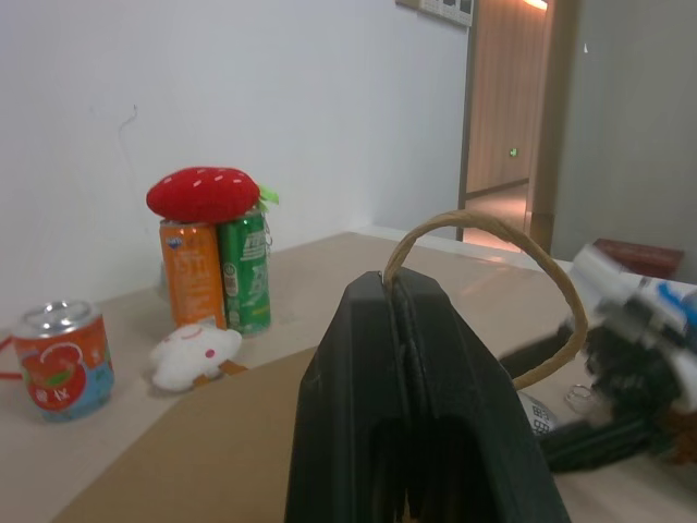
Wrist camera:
camera to the point at (452, 39) distance pls
Approx. 115.0 cm
The point at (381, 172) and the point at (82, 360): which is further from the camera?
The point at (381, 172)
Give me the depth of the point at (229, 269).
Approx. 48.2 cm
How far away from the viewer does the point at (381, 189) sit?
Approx. 102.0 cm
The point at (412, 328) is how far from the camera?
Approx. 6.9 cm
